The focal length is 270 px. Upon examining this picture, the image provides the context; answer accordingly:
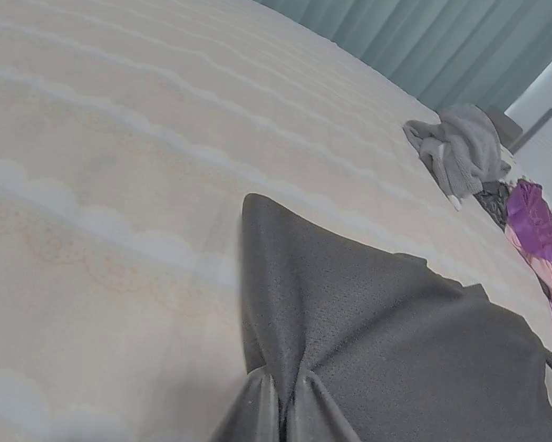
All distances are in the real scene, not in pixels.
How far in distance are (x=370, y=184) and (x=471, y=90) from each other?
1.634 meters

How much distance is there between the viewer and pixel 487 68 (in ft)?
3.816

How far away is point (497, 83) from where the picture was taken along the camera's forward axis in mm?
1208

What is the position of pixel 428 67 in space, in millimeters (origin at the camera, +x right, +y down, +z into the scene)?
(809, -833, 1240)

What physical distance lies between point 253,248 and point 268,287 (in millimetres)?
22

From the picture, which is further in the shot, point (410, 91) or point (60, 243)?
point (410, 91)

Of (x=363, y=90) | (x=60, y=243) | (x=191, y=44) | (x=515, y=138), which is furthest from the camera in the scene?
(x=515, y=138)

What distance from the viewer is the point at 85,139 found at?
0.423ft

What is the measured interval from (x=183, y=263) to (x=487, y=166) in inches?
19.52

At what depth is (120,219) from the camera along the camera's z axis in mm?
112

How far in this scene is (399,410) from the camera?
102 mm

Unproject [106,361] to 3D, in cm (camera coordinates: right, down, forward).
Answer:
(-5.6, 4.6, 7.5)

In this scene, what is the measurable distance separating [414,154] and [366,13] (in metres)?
1.190

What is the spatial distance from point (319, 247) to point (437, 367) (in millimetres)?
96

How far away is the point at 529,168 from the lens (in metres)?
0.959

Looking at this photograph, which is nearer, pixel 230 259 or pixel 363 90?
pixel 230 259

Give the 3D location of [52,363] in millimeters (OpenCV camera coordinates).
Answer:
(-72, 45, 66)

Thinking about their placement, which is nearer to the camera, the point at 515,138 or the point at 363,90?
the point at 363,90

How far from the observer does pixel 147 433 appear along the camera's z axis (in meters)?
0.067

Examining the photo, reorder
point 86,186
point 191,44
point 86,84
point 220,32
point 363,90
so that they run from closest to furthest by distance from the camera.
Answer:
point 86,186 → point 86,84 → point 191,44 → point 220,32 → point 363,90

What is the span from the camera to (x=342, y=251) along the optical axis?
14.2 centimetres

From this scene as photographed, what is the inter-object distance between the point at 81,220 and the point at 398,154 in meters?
0.360

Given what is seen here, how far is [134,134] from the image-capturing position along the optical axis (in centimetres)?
14.8
